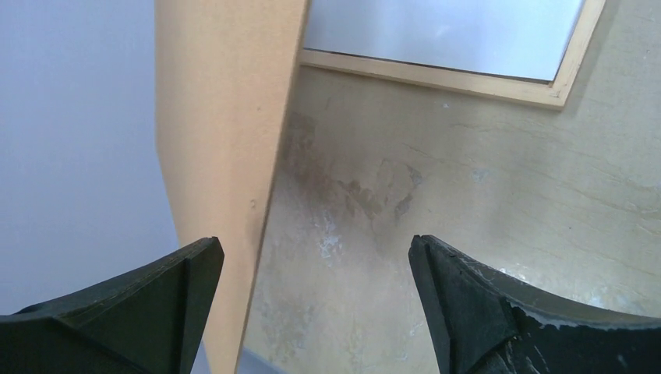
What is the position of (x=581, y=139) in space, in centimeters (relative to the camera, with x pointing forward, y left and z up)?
(30.4, -22.6, 4.7)

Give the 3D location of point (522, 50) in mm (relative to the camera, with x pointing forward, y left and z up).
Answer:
(325, -184, 137)

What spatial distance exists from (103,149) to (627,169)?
2.268 ft

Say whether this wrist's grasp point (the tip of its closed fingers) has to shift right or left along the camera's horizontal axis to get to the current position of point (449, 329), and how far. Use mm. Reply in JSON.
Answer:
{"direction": "right", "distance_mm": 49}

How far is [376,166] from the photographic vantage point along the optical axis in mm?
421

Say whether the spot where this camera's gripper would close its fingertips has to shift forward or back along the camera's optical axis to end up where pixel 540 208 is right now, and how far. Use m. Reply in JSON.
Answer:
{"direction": "forward", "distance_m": 0.174}

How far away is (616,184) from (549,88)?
10.3 cm

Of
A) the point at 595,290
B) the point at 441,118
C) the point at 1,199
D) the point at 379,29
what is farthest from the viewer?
the point at 1,199

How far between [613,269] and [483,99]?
0.645 feet

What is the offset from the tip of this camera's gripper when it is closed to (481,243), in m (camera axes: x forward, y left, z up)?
(0.204, -0.162, -0.031)

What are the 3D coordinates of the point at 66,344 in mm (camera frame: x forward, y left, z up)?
(66, 54, -31)

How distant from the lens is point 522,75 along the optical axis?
325 millimetres

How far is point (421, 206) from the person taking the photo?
389 millimetres

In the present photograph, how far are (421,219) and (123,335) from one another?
34.2cm

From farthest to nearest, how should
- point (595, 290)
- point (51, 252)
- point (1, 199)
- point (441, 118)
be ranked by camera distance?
1. point (51, 252)
2. point (1, 199)
3. point (441, 118)
4. point (595, 290)

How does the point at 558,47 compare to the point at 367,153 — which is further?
the point at 367,153

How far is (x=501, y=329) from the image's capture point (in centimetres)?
8.2

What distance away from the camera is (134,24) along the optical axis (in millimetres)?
558

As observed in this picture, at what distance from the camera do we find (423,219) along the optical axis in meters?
0.388

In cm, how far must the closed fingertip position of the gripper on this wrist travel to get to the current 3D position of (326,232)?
31.8

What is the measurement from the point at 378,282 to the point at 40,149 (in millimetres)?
519

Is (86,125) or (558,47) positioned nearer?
(558,47)

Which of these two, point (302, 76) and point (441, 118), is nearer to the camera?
point (441, 118)

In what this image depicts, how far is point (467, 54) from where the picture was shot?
0.357 meters

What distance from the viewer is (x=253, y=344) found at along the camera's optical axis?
1.801ft

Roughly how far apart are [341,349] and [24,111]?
1.801ft

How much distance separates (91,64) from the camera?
1.698ft
